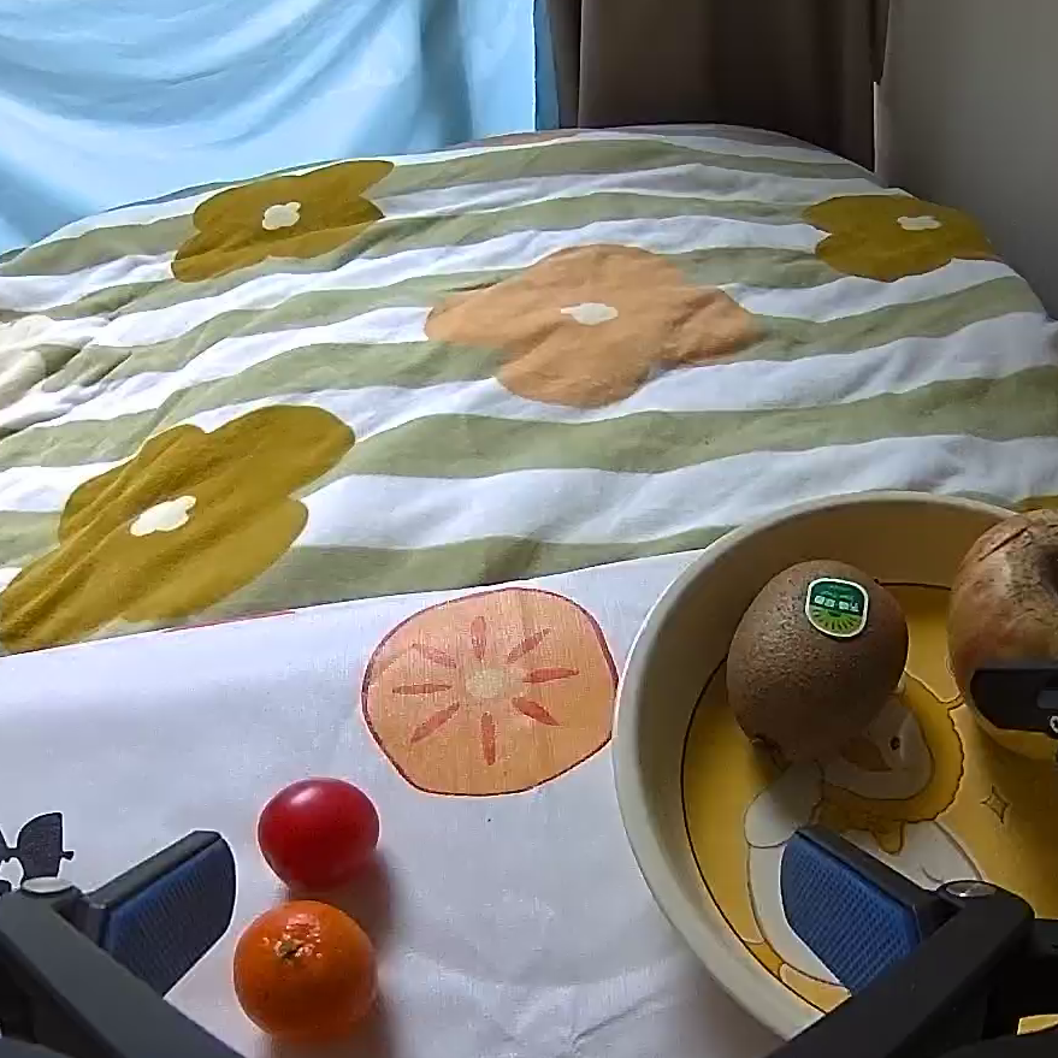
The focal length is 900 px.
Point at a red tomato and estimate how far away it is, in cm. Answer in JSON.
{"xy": [319, 832], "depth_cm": 23.3}
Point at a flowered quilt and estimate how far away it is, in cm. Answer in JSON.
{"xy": [403, 380], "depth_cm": 72.3}
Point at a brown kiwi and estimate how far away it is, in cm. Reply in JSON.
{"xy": [819, 663], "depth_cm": 23.2}
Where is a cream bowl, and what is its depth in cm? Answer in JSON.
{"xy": [644, 669], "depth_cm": 24.3}
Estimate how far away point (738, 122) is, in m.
1.227
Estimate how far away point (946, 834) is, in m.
0.230
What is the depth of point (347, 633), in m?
0.309
